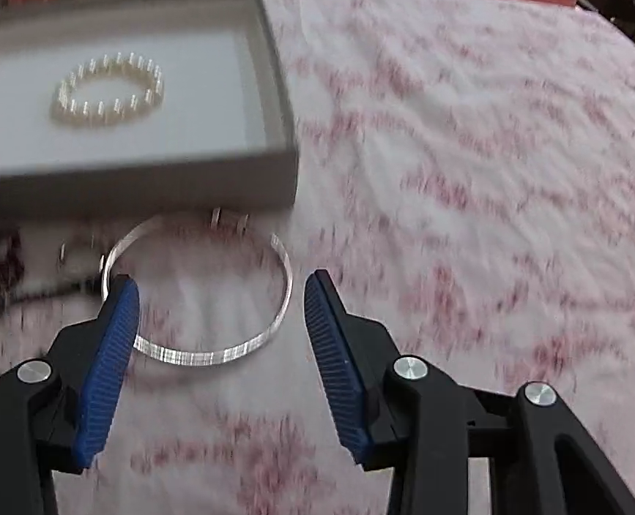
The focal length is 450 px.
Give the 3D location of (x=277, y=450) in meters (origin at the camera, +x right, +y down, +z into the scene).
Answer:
(-0.010, 0.063, 0.136)

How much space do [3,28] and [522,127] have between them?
1.282 ft

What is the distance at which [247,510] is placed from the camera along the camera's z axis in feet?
0.405

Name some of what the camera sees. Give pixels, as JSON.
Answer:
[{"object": "bangle", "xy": [201, 294]}]

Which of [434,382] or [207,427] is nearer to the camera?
[434,382]

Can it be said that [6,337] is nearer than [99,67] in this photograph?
Yes

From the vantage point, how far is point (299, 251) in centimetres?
18.4

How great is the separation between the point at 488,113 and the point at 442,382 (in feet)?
0.726

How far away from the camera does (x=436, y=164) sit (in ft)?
0.734

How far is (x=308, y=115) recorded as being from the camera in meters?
0.239

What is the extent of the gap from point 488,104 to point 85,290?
250mm

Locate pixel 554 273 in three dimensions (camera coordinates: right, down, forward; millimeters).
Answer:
(109, 12, 187)

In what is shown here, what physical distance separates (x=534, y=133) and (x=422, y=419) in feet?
0.760

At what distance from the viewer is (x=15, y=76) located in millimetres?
247

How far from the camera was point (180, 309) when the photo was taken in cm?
16.3

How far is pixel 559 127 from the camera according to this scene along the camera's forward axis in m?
0.255

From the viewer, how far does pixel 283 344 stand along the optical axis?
0.159 m

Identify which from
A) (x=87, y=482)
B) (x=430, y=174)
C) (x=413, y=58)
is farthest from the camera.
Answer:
(x=413, y=58)
